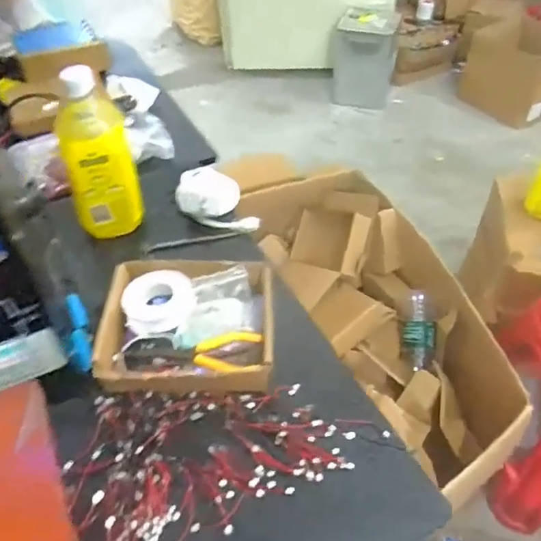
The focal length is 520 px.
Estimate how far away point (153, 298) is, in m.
0.555
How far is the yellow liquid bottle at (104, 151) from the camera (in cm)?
61.2
